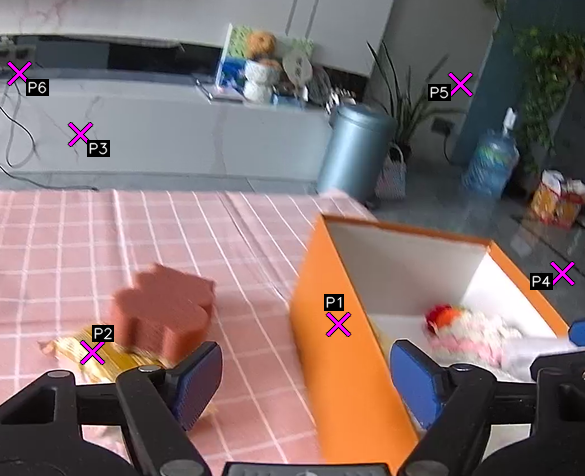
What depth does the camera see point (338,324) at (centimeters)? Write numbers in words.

Thirty centimetres.

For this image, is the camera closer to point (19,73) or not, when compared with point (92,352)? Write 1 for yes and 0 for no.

0

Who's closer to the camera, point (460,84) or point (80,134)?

Point (80,134).

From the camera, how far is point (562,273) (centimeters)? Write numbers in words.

One hundred seventy-seven centimetres.

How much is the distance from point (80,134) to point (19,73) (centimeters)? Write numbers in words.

Forty-one centimetres.

